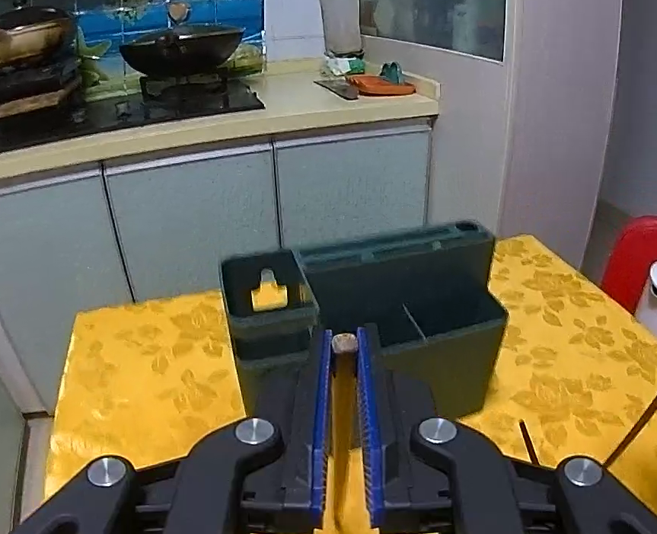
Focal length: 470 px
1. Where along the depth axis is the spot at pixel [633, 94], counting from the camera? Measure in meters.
The depth is 1.74 meters.
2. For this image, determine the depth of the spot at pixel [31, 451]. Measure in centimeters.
Looks like 104 centimeters.
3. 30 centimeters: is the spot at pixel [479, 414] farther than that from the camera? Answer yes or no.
yes
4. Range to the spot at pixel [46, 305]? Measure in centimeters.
The depth is 96 centimeters.
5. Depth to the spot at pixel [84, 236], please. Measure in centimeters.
91 centimeters from the camera.
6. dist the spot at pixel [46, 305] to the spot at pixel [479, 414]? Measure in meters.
That's roughly 0.97 meters.
